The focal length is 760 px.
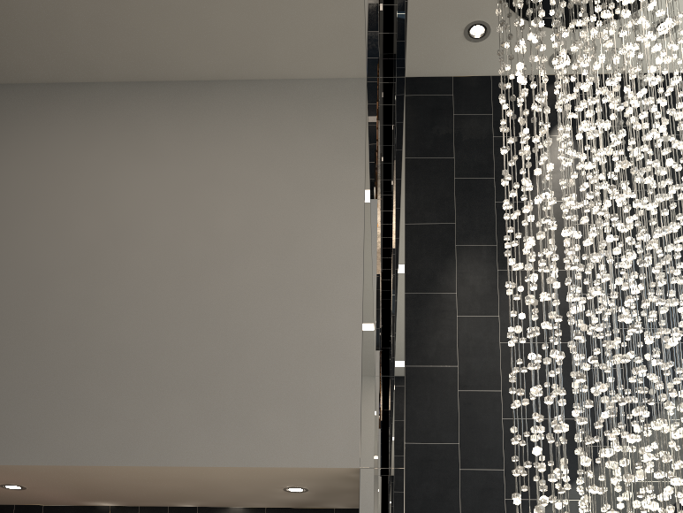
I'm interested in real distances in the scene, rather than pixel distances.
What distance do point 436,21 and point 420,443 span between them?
9.87 ft

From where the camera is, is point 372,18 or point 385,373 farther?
point 372,18

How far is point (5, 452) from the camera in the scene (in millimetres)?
5115

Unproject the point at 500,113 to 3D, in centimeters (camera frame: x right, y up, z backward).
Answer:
(121, 103, -629)

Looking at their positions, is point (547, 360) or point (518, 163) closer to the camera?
point (547, 360)

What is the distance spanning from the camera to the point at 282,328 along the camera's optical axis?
5.48m

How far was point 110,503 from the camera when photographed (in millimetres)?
6089

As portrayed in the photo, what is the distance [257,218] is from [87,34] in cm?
181

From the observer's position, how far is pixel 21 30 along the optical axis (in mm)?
6233

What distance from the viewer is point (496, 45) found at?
6.22 meters

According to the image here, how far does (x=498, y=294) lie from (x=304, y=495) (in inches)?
82.2

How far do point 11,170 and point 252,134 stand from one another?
187 centimetres

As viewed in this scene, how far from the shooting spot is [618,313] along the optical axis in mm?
5400

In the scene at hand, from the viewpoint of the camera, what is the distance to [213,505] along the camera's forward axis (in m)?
6.06

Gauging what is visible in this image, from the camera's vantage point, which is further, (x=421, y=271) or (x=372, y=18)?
(x=372, y=18)

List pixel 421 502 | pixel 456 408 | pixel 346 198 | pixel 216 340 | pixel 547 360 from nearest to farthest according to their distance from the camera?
pixel 547 360 < pixel 421 502 < pixel 456 408 < pixel 216 340 < pixel 346 198

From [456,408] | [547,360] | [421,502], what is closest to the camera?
[547,360]

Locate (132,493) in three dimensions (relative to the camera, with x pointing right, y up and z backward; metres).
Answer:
(-1.65, -1.80, -5.73)

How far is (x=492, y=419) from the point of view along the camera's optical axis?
5.05 meters

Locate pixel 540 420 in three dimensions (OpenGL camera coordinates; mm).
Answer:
(1028, -820, -3856)

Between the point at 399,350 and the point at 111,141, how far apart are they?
2.82 meters

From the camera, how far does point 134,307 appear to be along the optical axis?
5626 millimetres

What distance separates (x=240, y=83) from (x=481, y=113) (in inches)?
74.4
